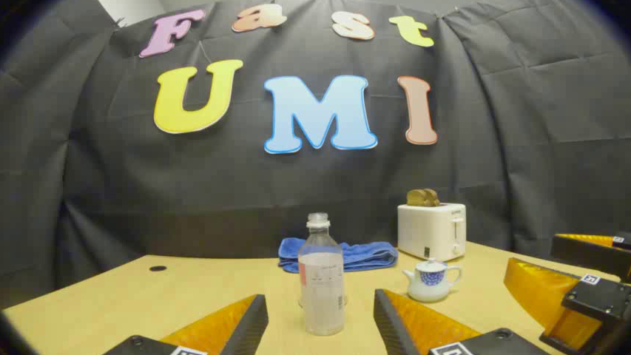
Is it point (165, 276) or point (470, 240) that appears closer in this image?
point (165, 276)

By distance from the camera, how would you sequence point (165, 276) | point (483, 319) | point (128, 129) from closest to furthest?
1. point (483, 319)
2. point (165, 276)
3. point (128, 129)

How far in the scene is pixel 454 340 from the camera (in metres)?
0.07

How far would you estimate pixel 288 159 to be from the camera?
750 millimetres

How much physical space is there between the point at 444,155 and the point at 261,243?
755 mm

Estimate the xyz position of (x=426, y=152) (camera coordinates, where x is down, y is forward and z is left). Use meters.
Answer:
(-0.109, 0.798, -0.407)

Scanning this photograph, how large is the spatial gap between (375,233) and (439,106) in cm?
63.2

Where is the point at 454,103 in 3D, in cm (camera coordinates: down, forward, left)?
(-36.6, 83.4, -58.6)

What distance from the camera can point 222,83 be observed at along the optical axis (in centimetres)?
76.0

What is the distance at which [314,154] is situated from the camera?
757mm

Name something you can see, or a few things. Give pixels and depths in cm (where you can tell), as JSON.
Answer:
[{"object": "white toaster", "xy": [432, 230], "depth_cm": 57.7}, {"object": "clear water bottle", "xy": [321, 276]}, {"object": "wooden table", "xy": [140, 298], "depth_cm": 36.2}, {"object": "small white teapot", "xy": [432, 282], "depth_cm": 35.3}]

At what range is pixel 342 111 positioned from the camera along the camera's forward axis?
77.8cm

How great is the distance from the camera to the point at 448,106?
831mm

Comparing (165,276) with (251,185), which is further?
(251,185)

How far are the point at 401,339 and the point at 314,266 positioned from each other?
0.756 feet

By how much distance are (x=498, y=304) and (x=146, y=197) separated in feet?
3.52

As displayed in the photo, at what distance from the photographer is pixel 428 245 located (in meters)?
0.59

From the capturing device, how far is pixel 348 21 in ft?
2.79
